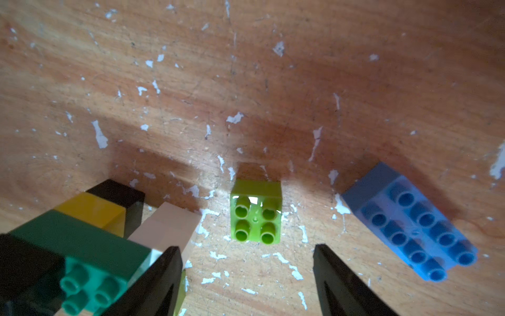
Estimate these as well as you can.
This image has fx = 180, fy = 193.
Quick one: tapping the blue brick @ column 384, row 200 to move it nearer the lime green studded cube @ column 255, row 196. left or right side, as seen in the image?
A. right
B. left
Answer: A.
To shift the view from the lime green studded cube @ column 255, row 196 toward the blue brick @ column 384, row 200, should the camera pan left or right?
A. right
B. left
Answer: A.
